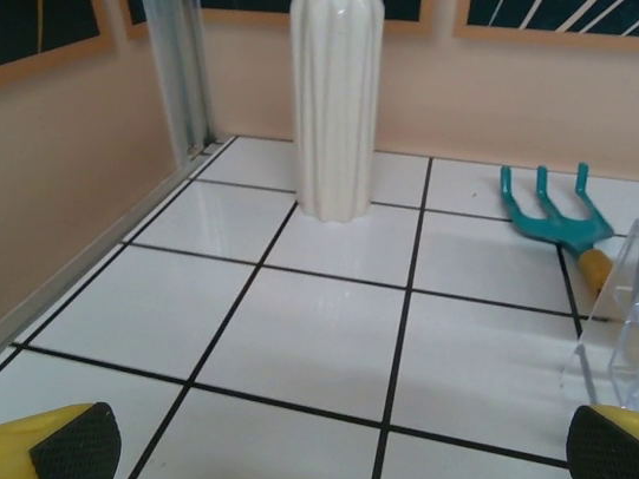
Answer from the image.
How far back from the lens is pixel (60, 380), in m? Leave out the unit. 0.236
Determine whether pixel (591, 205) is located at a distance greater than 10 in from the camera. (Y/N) Y.
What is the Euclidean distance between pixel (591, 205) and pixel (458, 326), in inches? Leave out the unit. 7.1
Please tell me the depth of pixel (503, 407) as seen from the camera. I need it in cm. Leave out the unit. 21.8
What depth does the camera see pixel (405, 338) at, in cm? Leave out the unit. 25.7
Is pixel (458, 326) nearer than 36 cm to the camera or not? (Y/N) Y.
